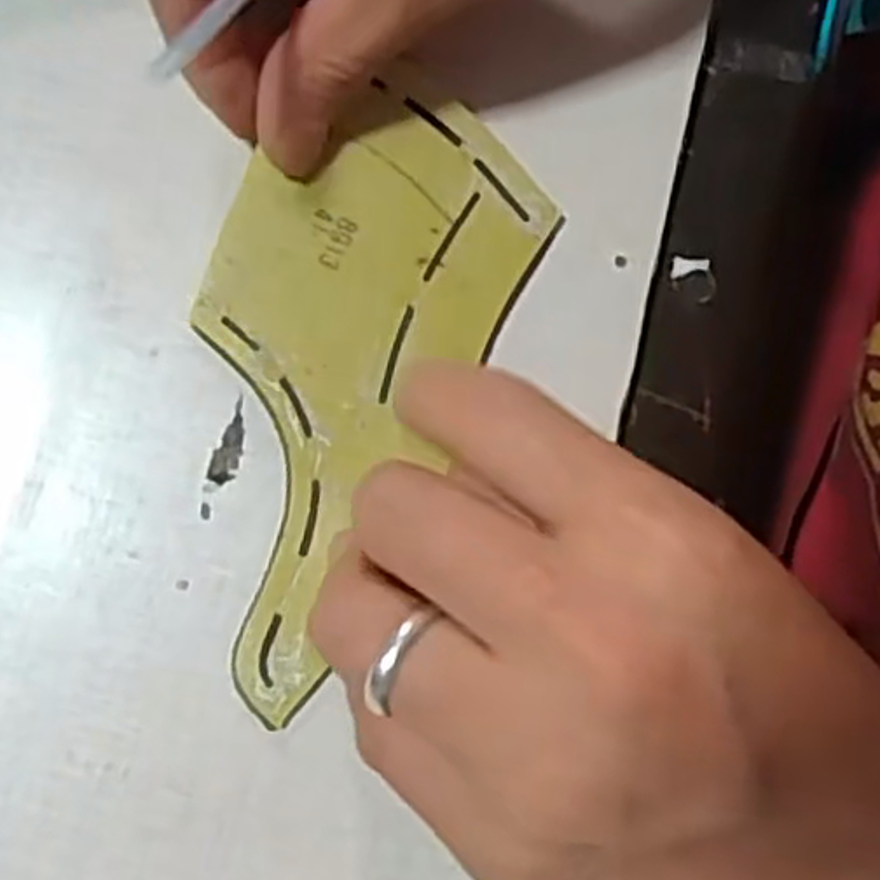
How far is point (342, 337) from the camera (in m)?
0.258
